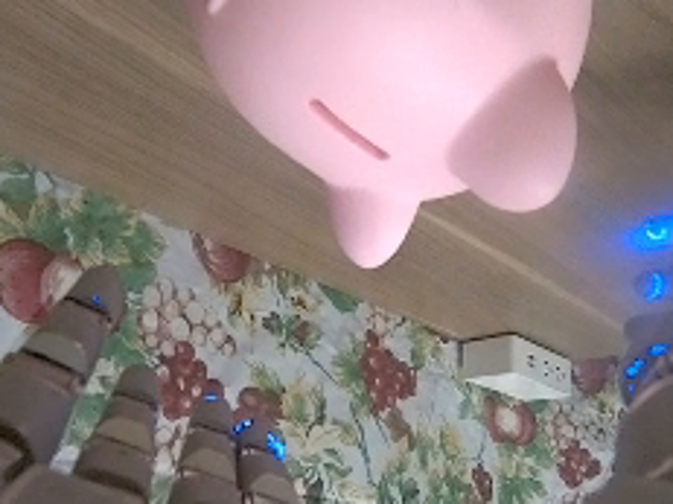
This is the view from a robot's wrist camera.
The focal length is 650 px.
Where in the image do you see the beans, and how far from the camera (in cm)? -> not visible
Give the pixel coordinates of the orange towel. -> not in this picture
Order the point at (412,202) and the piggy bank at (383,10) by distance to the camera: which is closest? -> the piggy bank at (383,10)
